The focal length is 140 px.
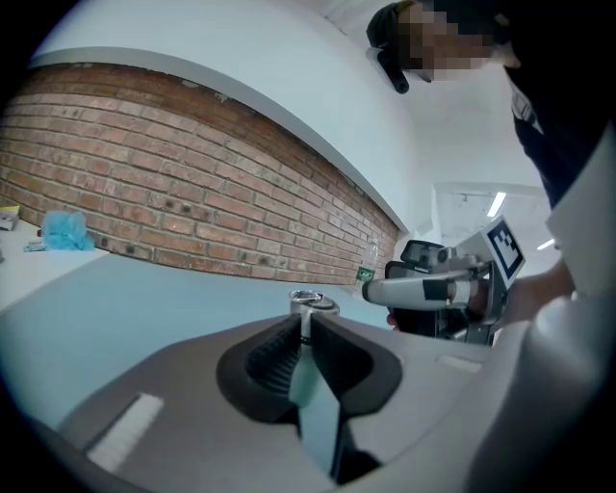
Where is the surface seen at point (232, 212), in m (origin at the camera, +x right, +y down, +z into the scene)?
(-0.268, -0.123, 0.494)

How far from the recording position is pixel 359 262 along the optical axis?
1059mm

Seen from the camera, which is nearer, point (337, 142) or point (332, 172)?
point (337, 142)

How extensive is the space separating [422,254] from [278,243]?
35.19 inches

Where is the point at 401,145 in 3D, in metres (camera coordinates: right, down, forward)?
(0.909, -0.955, 1.089)

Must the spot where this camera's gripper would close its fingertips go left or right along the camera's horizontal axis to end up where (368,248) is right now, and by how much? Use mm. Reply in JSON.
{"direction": "right", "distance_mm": 309}

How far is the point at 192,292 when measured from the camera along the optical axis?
314mm

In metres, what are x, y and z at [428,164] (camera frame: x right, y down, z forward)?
(1.527, -1.022, 1.370)

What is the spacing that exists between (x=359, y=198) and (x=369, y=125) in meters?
0.49

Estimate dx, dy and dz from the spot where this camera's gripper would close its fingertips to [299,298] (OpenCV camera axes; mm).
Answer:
(-14, -7, 17)

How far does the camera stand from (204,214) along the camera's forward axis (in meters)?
0.44

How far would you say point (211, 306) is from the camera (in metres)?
0.29

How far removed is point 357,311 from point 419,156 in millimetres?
2115

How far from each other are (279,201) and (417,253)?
0.91 metres

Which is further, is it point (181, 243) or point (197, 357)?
point (181, 243)

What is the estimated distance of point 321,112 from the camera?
0.50 metres

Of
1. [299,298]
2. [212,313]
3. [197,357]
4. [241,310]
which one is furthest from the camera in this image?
[241,310]

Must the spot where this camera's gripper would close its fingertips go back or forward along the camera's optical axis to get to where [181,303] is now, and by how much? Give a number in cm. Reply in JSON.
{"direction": "forward", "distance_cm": 14.0}

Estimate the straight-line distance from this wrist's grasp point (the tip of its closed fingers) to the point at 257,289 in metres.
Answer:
0.43

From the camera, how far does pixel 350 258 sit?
0.98m

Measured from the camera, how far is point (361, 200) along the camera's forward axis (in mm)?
962

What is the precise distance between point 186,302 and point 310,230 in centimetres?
58.4

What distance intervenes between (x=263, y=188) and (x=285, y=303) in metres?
0.44

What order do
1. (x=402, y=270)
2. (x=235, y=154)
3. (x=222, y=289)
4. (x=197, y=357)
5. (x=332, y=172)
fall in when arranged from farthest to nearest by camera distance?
(x=402, y=270) → (x=332, y=172) → (x=235, y=154) → (x=222, y=289) → (x=197, y=357)

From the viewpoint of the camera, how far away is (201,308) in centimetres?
27.0

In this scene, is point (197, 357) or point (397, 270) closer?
point (197, 357)

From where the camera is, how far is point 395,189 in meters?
1.01
